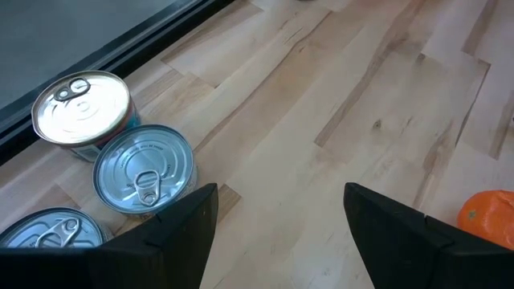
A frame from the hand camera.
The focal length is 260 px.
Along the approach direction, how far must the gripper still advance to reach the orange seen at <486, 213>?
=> Around 0.084 meters forward.
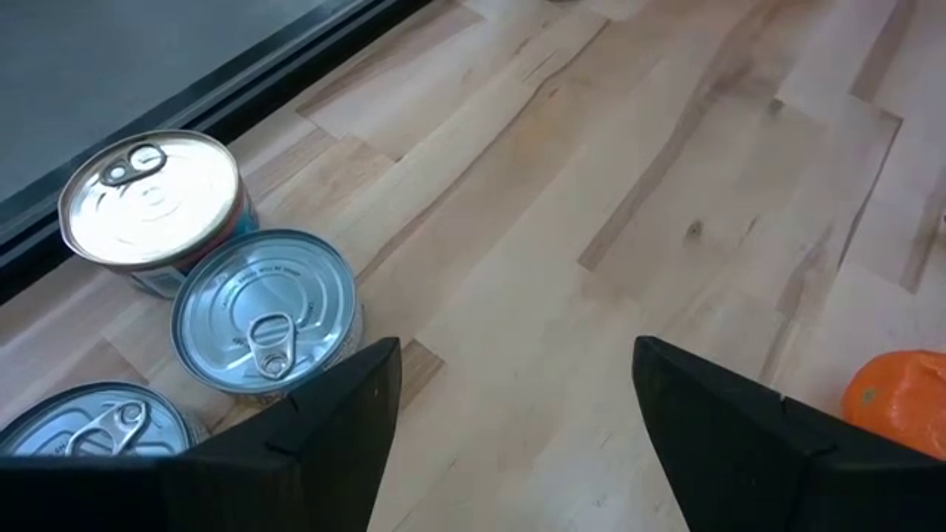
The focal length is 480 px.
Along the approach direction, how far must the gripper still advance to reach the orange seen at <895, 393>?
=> Around 0.084 meters forward.
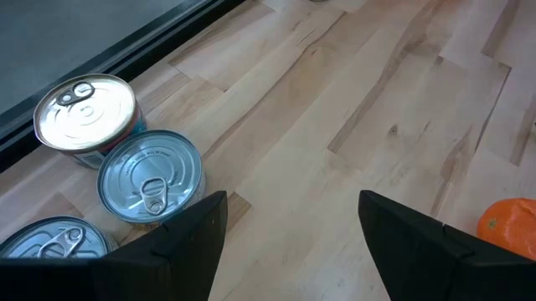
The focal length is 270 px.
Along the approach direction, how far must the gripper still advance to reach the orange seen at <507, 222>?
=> Around 0.084 meters forward.
